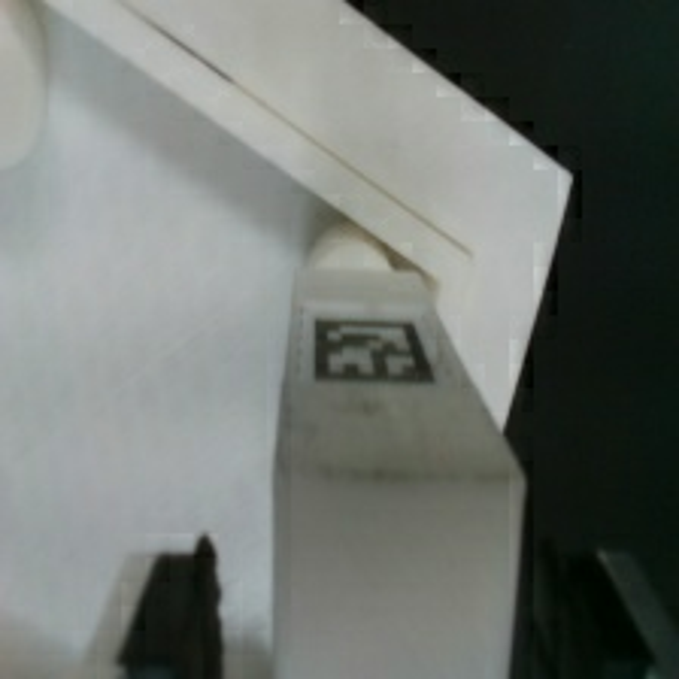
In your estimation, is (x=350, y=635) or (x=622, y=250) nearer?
(x=350, y=635)

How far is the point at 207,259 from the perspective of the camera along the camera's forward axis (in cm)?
15.5

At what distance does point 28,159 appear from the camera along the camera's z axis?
0.149 metres

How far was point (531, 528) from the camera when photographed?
0.574 ft

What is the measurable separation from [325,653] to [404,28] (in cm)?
11.3

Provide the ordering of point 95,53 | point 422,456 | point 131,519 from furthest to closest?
point 131,519, point 95,53, point 422,456

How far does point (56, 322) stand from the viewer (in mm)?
156

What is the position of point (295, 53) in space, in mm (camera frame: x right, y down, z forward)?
(-12, -40, 121)

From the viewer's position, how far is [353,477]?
63 millimetres

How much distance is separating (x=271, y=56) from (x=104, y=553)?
117 millimetres

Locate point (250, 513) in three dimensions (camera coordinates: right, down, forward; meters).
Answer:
(-0.033, 0.036, 0.169)

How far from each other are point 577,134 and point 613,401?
55 mm

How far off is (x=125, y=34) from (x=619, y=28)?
143 millimetres

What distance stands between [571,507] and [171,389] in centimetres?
14.3

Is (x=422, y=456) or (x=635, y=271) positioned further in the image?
(x=635, y=271)

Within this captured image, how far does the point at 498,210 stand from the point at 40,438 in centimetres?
15.3

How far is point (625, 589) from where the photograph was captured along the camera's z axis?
0.246 ft

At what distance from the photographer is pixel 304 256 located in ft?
0.509

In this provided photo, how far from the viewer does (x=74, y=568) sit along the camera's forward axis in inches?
6.70

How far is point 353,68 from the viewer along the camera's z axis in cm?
12.2

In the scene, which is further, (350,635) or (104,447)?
(104,447)

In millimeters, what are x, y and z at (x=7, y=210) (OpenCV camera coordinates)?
(-106, -22, 151)

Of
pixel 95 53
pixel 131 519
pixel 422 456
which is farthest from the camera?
pixel 131 519
